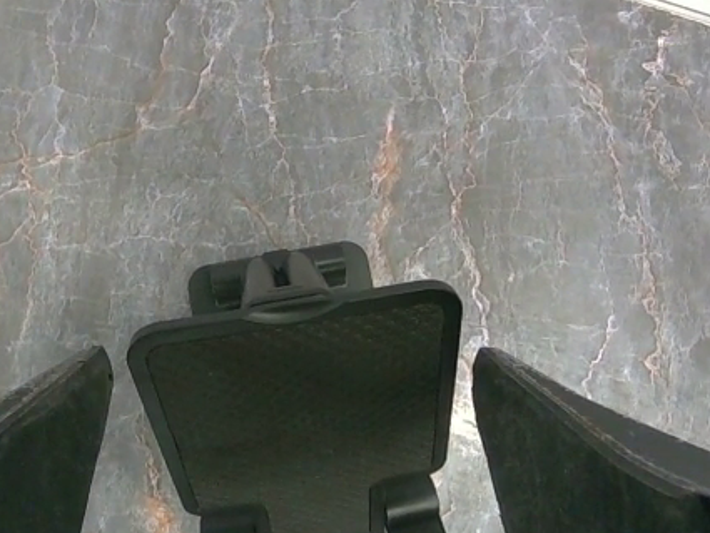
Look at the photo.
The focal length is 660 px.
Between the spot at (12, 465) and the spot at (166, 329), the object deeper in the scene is the spot at (166, 329).
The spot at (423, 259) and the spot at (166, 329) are 15.4cm apart.
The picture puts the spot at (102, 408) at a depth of 14.1cm.
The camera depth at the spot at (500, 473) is 13.3cm.
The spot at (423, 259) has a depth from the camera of 26.4cm.
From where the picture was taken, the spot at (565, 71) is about 28.6cm away.
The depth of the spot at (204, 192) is 26.1cm.
